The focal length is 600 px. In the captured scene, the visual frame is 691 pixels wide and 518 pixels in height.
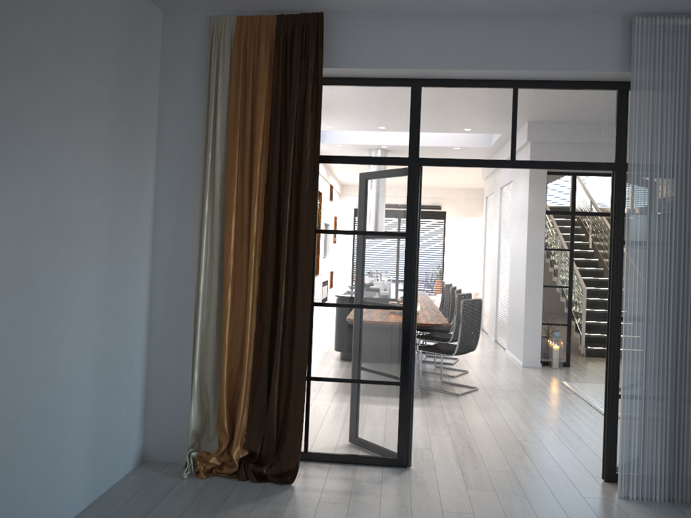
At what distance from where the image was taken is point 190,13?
410 cm

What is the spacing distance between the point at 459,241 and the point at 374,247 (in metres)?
12.7

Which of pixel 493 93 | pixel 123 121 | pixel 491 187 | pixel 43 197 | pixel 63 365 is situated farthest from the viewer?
pixel 491 187

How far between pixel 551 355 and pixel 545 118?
4901 millimetres

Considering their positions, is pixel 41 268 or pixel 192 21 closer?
pixel 41 268

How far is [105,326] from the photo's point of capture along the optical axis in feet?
11.4

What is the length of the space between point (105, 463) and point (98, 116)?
2.02 m

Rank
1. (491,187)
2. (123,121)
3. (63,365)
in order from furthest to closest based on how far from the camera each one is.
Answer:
1. (491,187)
2. (123,121)
3. (63,365)

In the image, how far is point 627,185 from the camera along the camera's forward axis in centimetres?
379

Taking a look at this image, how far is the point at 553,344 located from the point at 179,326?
5.71 meters

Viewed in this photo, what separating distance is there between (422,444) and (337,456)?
2.72 feet

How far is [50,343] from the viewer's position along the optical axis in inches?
115

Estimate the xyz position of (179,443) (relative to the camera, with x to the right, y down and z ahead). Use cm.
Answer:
(-113, 136, 405)

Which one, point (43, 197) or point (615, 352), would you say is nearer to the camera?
point (43, 197)

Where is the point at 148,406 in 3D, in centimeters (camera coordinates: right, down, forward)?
(-134, 111, 408)

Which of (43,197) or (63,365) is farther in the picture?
(63,365)

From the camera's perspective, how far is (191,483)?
3.72 meters

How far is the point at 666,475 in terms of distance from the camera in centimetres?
372

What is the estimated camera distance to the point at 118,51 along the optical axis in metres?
3.51

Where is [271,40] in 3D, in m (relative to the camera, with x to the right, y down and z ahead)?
(-0.49, -1.36, 4.01)

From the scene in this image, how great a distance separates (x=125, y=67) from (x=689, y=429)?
412 centimetres

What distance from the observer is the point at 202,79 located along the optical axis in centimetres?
408

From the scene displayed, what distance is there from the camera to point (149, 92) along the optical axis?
3.96 metres
